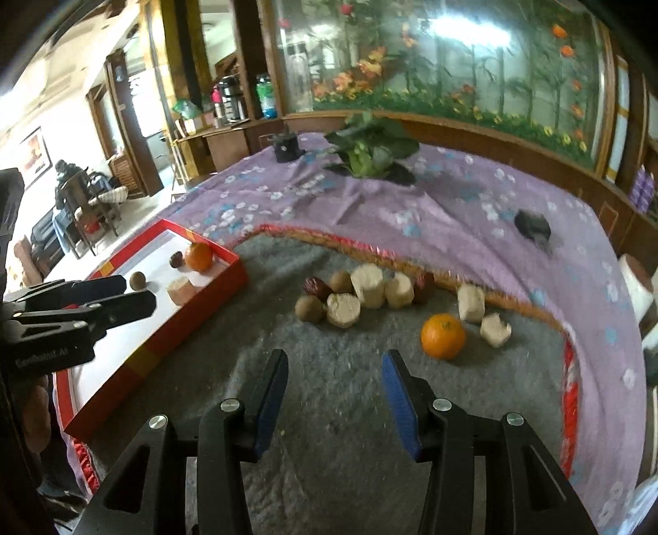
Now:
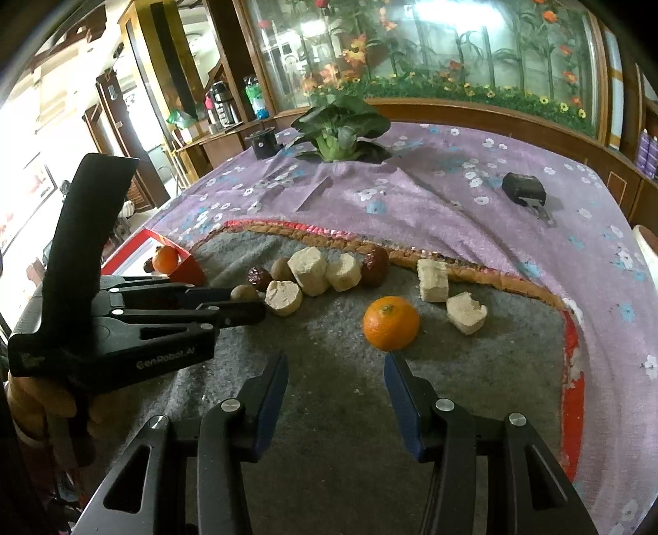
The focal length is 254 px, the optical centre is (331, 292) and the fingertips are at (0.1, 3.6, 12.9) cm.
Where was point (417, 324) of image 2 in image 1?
[464, 338]
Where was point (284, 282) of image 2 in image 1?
[343, 295]
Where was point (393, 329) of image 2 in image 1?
[451, 341]
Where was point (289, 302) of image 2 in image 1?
[354, 315]
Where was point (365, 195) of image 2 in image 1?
[401, 217]
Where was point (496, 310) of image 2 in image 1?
[516, 329]
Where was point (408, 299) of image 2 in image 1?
[453, 317]
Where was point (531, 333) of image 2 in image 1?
[541, 348]
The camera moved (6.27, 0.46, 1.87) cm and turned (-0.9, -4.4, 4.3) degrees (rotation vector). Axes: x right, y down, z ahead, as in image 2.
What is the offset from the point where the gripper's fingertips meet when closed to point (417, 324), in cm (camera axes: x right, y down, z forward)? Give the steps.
Same point in image 1: (464, 338)
Lens distortion: too large to triangulate
Depth ≈ 13.9 cm
Right of the camera ≈ 4.9 cm
Down from the camera ≈ 1.8 cm
From the fingertips = (right, down, depth) - fingertips = (4.9, 1.8, 13.9) - (0.1, 3.6, 12.9) = (4.8, -1.8, 1.0) cm
Between the fingers? maybe
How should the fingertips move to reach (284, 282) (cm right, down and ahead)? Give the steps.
Same point in image 1: (343, 295)
Lens distortion: small
With the camera's turn undone = (343, 295) rotated by (0.9, 4.4, -4.3) degrees = (363, 289)
Parallax in x = 363 - 284 = 79 px
Pixels from centre = 363 - 331 = 32 px
Depth = (focal length * move right - pixels from centre * move ahead) / parallax = (254 * 6.27 - 32 * 1.87) / 79 = (1592.58 - 59.84) / 79 = 1532.74 / 79 = 19.4 cm
Right of the camera = (x - centre x) * depth / focal length = (284 - 331) * 19.4 / 254 = -3.6 cm
Down from the camera = (y - centre y) * depth / focal length = (282 - 292) * 19.4 / 254 = -0.8 cm
From the fingertips = (right, down, depth) - fingertips = (-3.6, -0.8, 19.4) - (0.1, 3.6, 12.9) = (-3.7, -4.4, 6.5) cm
Between the fingers? no
